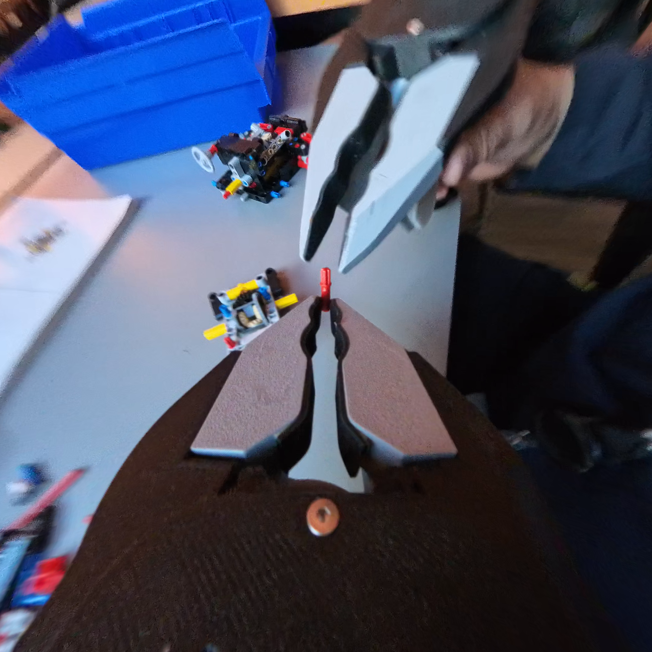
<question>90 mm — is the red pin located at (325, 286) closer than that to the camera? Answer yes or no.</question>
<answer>no</answer>
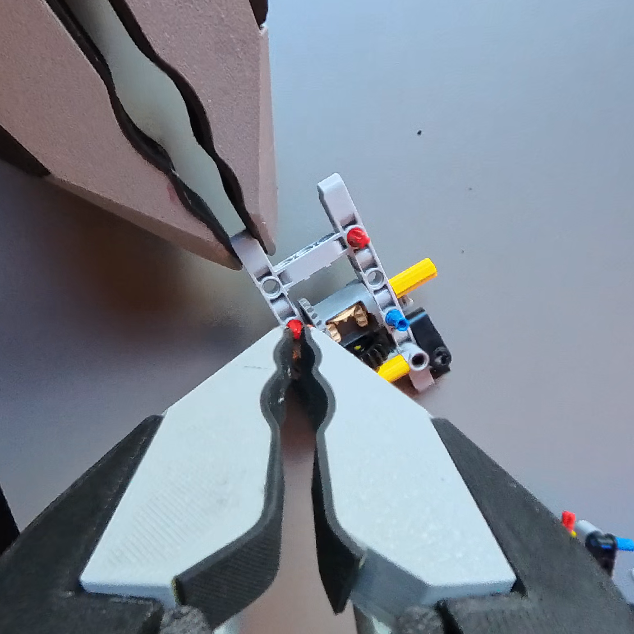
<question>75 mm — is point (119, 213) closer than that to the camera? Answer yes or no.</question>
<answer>no</answer>
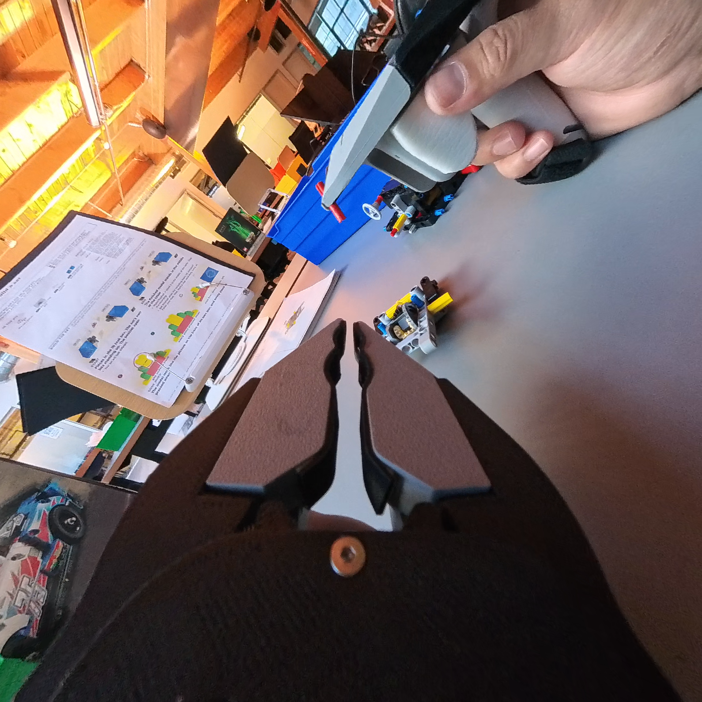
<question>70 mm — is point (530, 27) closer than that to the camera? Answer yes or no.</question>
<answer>no</answer>
